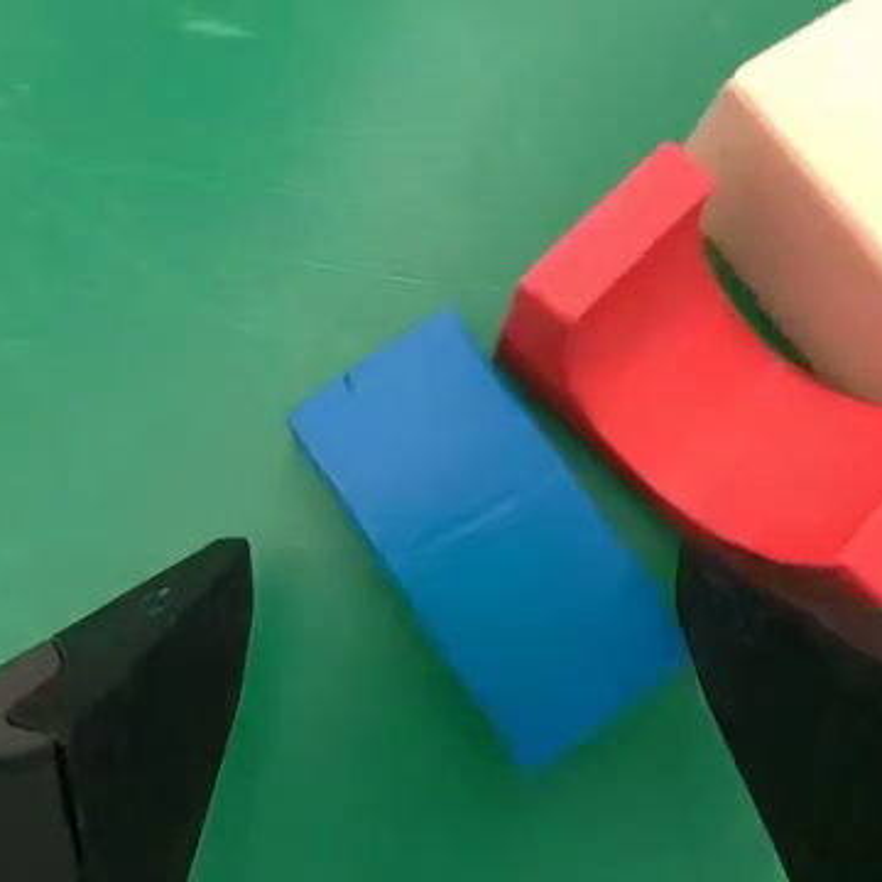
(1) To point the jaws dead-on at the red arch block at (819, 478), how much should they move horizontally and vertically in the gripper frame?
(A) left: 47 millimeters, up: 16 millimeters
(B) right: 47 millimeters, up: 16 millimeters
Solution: B
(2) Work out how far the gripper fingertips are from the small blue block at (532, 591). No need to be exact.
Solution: 10 millimeters.
